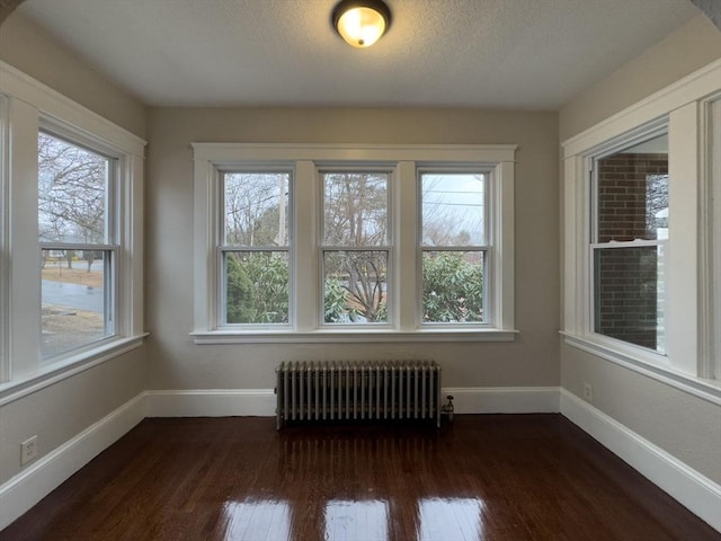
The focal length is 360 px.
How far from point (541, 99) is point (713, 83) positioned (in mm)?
1146

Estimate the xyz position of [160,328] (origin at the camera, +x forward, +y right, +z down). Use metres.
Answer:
(2.95, -1.62, 0.47)

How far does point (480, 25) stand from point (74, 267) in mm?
2824

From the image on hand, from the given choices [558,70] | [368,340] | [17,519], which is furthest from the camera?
[368,340]

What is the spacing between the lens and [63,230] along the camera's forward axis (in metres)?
2.24

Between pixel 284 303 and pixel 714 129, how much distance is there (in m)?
2.89

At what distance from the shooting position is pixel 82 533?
5.64ft

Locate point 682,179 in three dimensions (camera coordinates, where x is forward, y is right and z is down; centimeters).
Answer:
(195, 173, -49)

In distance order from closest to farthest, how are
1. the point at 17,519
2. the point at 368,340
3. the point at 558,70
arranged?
the point at 17,519 < the point at 558,70 < the point at 368,340

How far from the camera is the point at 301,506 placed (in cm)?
190

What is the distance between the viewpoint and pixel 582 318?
9.18 feet

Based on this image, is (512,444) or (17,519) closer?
(17,519)

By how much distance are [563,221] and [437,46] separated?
1.72 m

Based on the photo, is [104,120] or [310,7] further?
[104,120]

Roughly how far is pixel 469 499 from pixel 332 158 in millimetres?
2478

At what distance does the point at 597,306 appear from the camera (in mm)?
2715

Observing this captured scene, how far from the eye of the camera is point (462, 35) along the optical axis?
6.61 feet

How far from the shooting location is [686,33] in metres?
1.91

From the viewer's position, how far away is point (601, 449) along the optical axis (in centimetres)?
247

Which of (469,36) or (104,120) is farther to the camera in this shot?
(104,120)

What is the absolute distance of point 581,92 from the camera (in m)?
2.69

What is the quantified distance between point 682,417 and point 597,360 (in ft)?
2.18

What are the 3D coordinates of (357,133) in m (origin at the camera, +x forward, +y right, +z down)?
(2.94, -0.02, -1.11)
